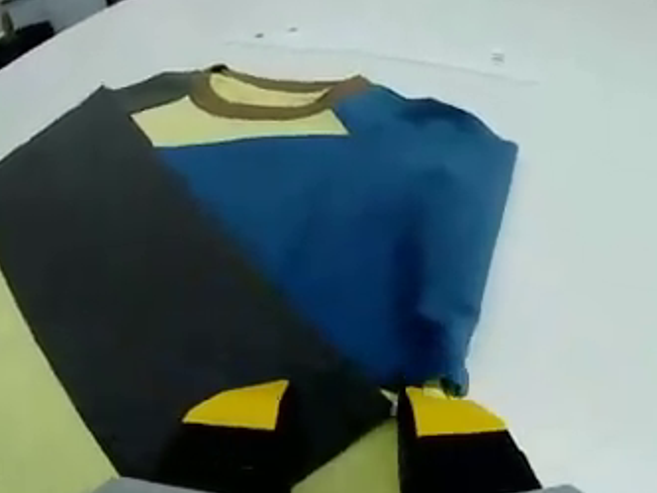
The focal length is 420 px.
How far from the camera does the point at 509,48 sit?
316 mm

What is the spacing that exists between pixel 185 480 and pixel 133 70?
392mm

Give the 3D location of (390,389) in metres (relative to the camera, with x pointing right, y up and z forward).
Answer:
(0.020, -0.047, 0.130)

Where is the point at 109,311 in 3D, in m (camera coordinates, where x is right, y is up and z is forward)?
(-0.091, -0.030, 0.157)

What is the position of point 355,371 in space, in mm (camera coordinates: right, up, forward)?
(9, -41, 133)

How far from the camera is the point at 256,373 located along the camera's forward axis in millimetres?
136

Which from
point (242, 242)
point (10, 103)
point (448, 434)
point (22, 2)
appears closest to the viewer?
point (448, 434)

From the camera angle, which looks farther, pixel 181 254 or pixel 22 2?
pixel 22 2

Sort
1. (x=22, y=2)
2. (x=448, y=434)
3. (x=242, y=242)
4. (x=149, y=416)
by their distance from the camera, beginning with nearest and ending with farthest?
(x=448, y=434) < (x=149, y=416) < (x=242, y=242) < (x=22, y=2)

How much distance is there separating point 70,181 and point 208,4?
0.410 meters

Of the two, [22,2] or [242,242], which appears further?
[22,2]

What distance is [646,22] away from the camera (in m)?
0.402

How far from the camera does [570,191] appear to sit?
0.188 meters

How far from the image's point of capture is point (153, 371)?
0.138m

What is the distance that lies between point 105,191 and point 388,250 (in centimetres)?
15.9

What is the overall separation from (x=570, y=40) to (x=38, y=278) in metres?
0.481

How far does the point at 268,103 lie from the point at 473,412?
22.8cm

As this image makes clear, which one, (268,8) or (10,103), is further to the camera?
(268,8)

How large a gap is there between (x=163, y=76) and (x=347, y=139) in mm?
198

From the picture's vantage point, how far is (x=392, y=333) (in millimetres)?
140

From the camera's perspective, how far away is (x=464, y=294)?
140 millimetres

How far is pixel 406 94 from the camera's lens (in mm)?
266

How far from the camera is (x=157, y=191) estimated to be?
0.206 m
